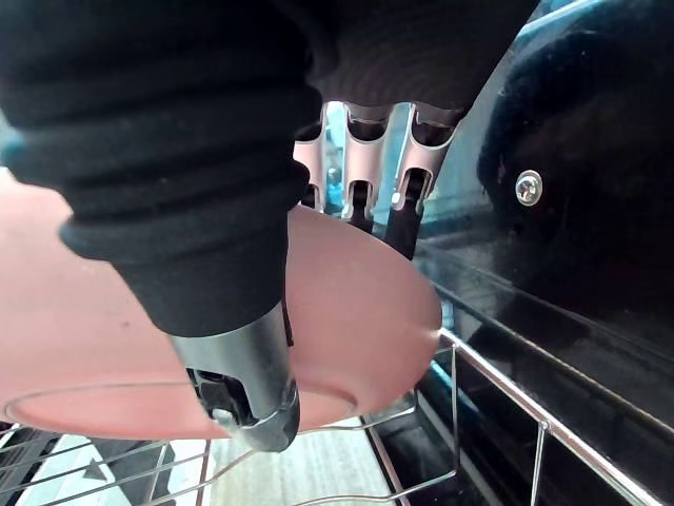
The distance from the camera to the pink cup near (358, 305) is 107 millimeters.
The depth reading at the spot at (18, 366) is 106 millimeters.
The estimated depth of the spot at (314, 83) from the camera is 73 millimeters.
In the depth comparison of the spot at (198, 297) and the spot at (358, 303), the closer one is the spot at (198, 297).
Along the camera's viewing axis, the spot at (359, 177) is 138 millimeters out.
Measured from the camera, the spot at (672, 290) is 111 millimeters away.
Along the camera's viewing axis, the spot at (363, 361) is 126 millimeters out.
